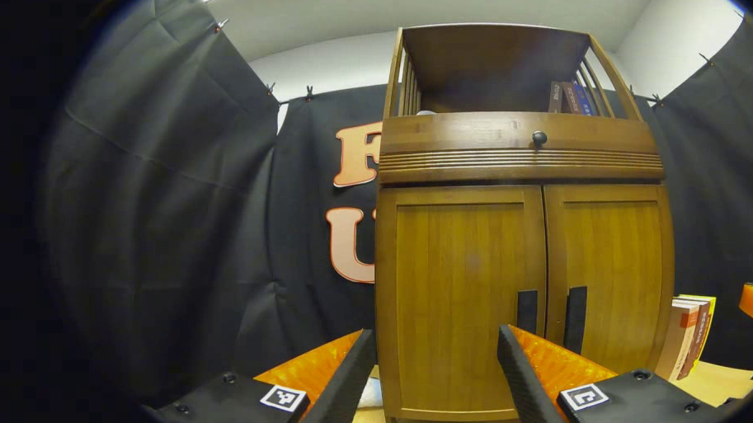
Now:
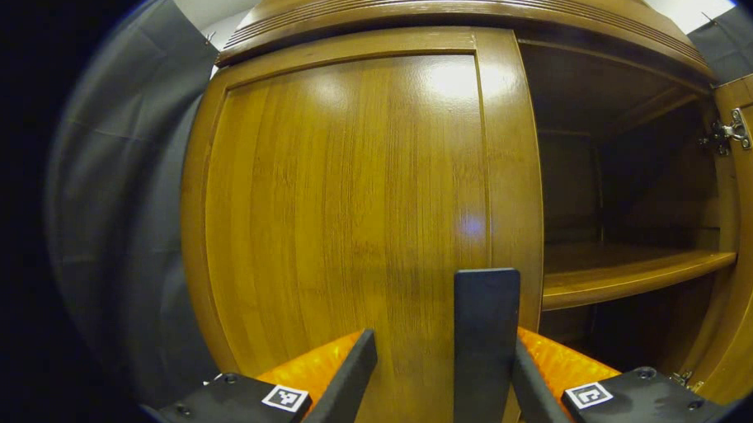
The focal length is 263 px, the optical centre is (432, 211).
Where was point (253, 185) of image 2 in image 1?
[430, 261]
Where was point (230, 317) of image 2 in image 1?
[405, 321]
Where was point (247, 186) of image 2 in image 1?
[425, 261]
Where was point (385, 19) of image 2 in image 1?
[482, 177]
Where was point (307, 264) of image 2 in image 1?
[457, 293]
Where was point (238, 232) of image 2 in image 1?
[420, 281]
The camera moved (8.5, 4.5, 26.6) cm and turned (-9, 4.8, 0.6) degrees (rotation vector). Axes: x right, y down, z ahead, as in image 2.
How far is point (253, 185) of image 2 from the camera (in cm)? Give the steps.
Match in image 1: (430, 261)
Lens distortion: too large to triangulate
Depth by eye ≈ 15.1 cm
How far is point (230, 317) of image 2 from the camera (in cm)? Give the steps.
Match in image 1: (405, 321)
Lens distortion: too large to triangulate
Depth by eye ≈ 14.8 cm
